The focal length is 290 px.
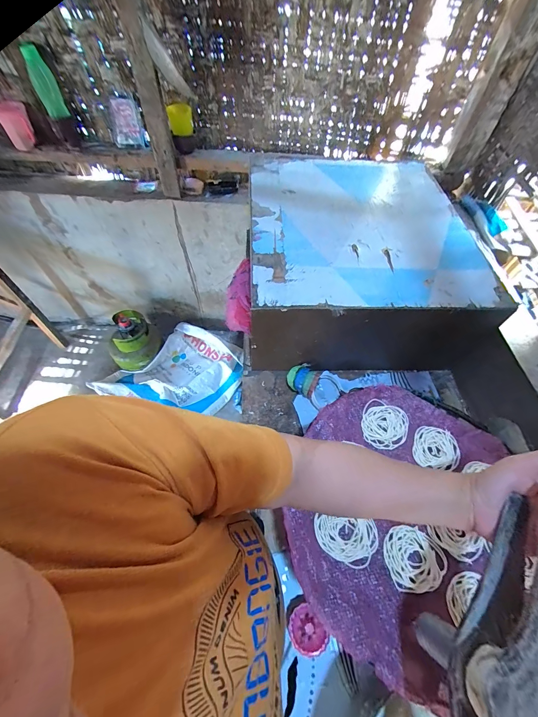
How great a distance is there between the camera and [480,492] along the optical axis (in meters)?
0.300

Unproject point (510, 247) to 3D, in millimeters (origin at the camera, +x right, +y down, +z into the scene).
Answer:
(731, -336, 890)

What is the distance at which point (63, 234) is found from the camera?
118.7 cm

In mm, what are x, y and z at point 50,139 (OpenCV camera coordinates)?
(-749, -751, 1006)

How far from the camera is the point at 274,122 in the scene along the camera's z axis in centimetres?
100.0

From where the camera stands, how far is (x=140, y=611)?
17.6 cm

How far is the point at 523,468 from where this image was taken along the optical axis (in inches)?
11.56

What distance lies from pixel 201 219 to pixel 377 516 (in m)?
1.159

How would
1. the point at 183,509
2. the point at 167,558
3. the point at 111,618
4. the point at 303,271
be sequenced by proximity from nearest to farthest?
the point at 111,618 → the point at 167,558 → the point at 183,509 → the point at 303,271

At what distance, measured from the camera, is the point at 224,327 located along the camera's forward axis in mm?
1704

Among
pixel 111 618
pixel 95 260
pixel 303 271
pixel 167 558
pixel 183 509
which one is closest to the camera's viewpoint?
pixel 111 618

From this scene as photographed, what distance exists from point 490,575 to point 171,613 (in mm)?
277

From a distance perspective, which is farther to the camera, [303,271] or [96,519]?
[303,271]

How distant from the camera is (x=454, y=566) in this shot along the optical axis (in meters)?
0.367

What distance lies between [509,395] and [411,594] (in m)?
0.533

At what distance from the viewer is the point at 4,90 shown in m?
0.921

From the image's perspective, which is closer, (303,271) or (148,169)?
(303,271)

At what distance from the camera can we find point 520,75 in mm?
798

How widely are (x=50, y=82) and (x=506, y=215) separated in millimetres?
1453

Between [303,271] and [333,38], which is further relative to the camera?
[333,38]

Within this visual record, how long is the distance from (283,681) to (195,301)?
142.0 centimetres

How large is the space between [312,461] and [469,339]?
1.789 ft

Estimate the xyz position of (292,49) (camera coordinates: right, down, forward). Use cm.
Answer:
(6.9, -90.1, 85.6)
